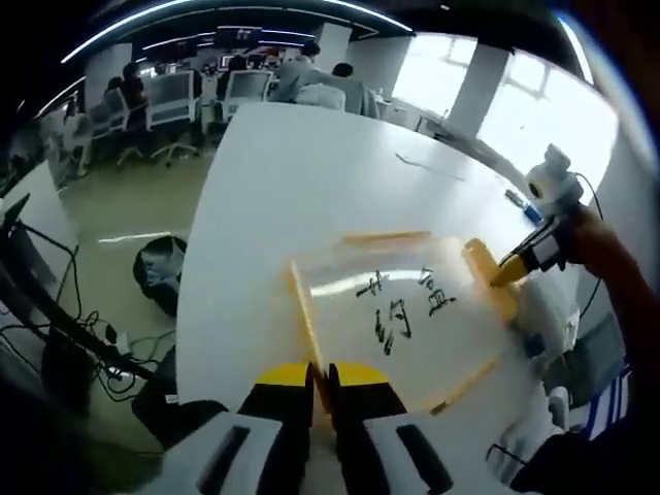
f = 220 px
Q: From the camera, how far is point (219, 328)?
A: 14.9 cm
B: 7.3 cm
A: A
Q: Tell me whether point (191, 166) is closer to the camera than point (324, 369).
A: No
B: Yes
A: A
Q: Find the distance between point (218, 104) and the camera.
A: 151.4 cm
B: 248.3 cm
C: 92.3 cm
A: A
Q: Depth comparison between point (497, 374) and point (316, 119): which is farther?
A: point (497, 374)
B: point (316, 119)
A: B
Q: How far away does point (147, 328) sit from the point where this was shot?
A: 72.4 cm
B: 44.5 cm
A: A
